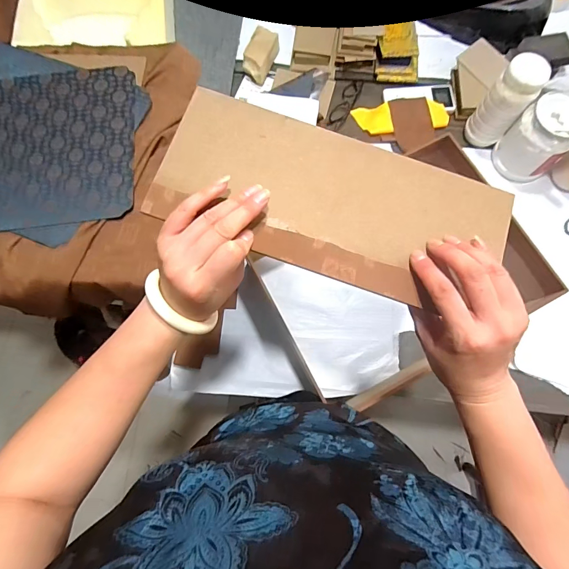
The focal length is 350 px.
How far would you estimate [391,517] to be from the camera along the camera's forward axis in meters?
0.205

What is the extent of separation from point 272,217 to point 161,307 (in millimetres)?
129

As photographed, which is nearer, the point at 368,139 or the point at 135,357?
the point at 135,357

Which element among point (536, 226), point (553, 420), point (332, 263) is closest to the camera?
point (332, 263)

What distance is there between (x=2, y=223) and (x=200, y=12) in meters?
0.684

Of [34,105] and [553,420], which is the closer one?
[34,105]

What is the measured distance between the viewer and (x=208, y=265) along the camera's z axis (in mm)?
268

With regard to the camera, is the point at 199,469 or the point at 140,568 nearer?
the point at 140,568

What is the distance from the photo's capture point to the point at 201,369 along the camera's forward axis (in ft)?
2.214

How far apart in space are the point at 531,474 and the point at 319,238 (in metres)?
0.270

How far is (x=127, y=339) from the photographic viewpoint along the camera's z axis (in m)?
0.320

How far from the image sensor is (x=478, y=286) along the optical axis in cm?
26.8

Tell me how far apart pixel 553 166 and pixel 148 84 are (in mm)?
834

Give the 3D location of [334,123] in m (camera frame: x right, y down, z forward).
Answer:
(0.116, -0.370, 0.808)

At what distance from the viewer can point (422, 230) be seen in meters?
0.316

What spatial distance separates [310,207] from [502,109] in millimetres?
613

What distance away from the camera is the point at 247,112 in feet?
1.069

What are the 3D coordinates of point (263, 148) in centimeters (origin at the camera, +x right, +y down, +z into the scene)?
(-1.9, -12.4, 32.2)

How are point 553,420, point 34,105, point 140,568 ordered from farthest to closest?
point 553,420, point 34,105, point 140,568

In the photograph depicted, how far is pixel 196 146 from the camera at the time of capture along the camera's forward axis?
0.316 metres

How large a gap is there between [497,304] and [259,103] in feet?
2.395

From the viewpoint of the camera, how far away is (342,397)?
0.657m

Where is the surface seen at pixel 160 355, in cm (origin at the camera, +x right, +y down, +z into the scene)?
(-11.5, 6.6, 32.8)
